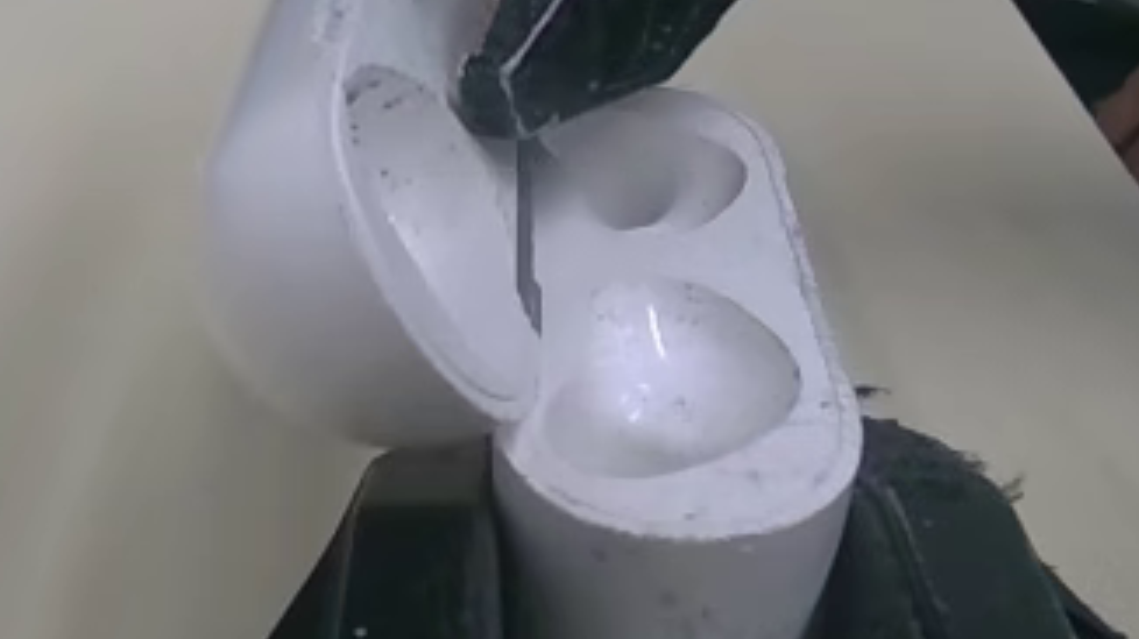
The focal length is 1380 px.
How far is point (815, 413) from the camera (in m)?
0.076
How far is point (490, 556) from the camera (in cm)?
7.5
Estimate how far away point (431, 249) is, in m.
0.081
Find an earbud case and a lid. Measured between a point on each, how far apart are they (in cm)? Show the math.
Earbud case: pixel (669, 427), depth ~ 7.7 cm
Lid: pixel (361, 249), depth ~ 7.3 cm
Gap in the image plane ~ 1.9 cm
Depth gap = 7.7 - 7.3 = 0.4 cm
Straight-line distance = sqrt(gap in the image plane**2 + depth gap**2) = sqrt(1.9**2 + 0.4**2) = 1.9 cm
